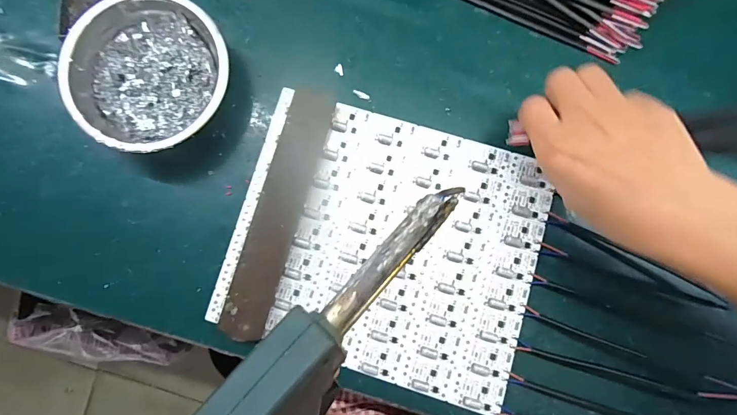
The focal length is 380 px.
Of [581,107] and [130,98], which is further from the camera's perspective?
[130,98]

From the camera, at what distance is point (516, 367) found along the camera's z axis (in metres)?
0.30

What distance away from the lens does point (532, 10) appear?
0.34m

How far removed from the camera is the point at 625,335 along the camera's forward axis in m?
0.31

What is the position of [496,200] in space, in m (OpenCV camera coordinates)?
(0.103, -0.006, 0.322)

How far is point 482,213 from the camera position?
1.050 feet

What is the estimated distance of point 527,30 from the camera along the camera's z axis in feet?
1.12

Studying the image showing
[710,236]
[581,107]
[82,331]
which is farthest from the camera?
[82,331]

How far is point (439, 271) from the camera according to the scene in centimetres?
31.3

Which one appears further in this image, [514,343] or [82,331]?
[82,331]

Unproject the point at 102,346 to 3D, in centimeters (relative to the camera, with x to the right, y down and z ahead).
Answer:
(-55.9, 29.1, 76.6)

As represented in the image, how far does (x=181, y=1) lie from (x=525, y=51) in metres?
0.29

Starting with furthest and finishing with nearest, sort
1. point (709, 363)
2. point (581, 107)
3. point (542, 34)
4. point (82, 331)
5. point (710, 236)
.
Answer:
1. point (82, 331)
2. point (542, 34)
3. point (709, 363)
4. point (581, 107)
5. point (710, 236)

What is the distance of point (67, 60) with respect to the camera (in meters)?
0.28

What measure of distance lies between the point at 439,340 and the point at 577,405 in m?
0.11

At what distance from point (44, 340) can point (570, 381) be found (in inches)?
38.25

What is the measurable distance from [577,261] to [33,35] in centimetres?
51.0

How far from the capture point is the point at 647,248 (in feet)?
0.78

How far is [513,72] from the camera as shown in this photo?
1.106 feet

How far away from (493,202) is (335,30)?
0.20m

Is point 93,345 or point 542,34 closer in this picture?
point 542,34

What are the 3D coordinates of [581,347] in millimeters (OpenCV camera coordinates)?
(160, 106, 308)

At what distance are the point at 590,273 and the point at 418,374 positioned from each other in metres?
0.15
